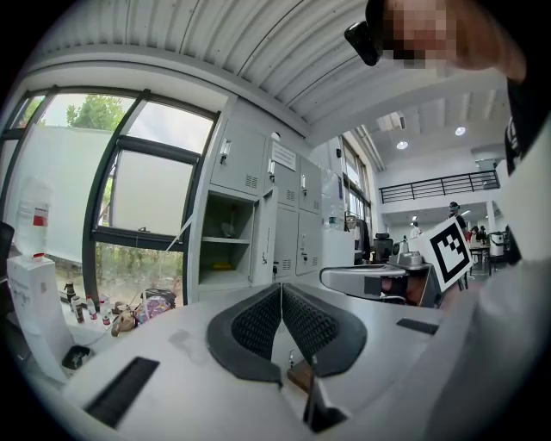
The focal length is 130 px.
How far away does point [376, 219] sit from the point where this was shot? 4673mm.
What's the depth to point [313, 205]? 1001mm.
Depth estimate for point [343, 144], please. 3880mm.
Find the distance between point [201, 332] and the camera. 43mm.
